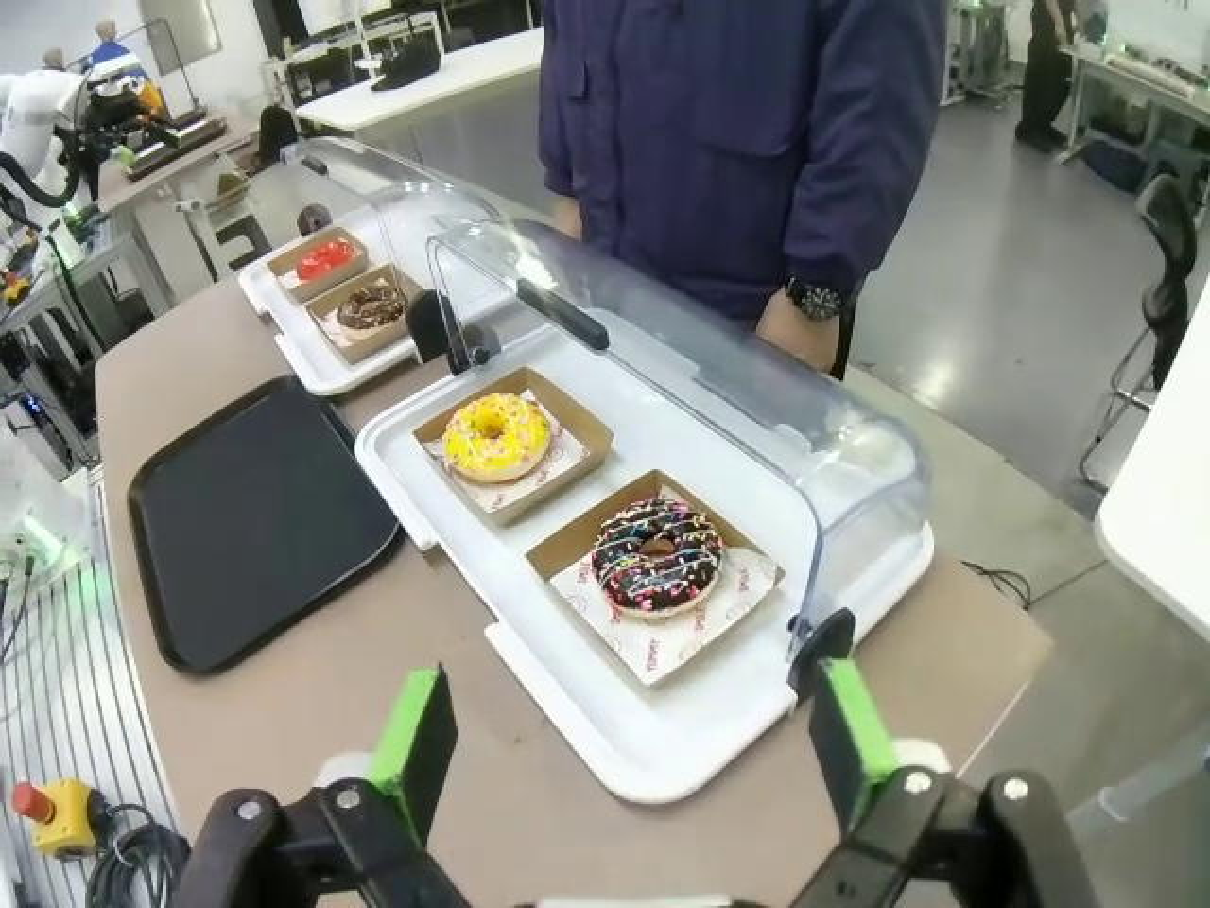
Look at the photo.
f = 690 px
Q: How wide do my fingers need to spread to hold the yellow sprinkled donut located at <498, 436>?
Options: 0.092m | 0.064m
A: 0.092m
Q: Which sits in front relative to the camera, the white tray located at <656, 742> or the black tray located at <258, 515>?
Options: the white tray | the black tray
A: the white tray
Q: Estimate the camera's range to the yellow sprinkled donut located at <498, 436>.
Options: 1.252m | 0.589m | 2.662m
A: 0.589m
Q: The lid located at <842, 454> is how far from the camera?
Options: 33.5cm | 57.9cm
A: 33.5cm
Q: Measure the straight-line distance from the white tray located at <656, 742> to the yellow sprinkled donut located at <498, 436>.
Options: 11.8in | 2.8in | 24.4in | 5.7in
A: 11.8in
